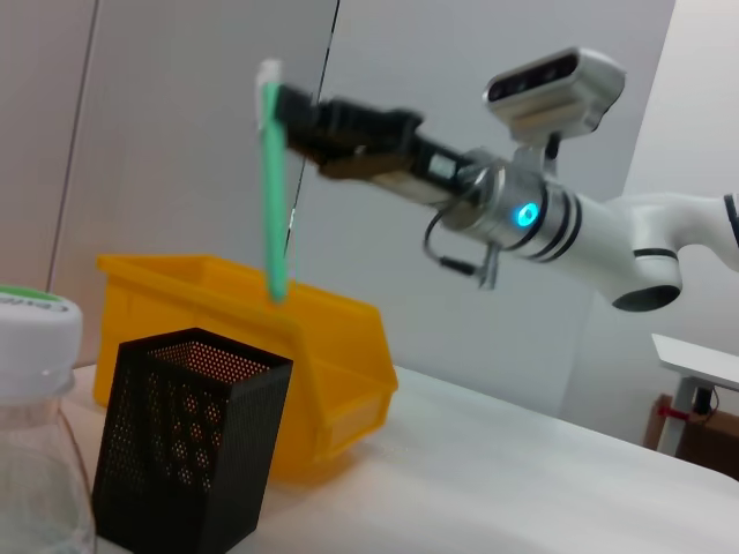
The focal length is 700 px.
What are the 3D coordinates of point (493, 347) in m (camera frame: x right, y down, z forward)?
(0.166, 0.086, 0.887)

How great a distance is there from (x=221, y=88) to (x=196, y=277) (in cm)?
21.4

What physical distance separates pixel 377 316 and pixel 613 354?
7.370ft

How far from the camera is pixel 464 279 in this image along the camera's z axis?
88.9 centimetres

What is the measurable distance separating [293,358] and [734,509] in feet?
1.535

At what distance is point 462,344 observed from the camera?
898 mm

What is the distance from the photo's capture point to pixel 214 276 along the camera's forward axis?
64.8 cm

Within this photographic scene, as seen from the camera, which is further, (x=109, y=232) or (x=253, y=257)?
(x=253, y=257)

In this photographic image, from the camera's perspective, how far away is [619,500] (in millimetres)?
623

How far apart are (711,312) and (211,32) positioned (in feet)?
7.561

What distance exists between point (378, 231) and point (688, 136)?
6.511 feet

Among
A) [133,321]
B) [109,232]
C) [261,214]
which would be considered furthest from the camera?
[261,214]

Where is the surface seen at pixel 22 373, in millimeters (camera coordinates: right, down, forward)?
(-73, 20, 153)

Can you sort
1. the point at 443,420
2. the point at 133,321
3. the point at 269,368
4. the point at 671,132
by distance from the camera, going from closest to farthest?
1. the point at 269,368
2. the point at 133,321
3. the point at 443,420
4. the point at 671,132

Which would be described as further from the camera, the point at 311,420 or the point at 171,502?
the point at 311,420

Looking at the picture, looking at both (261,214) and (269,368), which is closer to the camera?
(269,368)

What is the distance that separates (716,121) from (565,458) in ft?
7.121

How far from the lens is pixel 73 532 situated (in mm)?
173

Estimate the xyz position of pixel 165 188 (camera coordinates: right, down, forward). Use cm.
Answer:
(-19.2, -9.0, 69.1)

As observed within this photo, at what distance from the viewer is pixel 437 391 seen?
32.35 inches

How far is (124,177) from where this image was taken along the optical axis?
63.3cm

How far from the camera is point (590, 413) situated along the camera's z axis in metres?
2.675

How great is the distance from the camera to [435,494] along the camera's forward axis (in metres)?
0.548
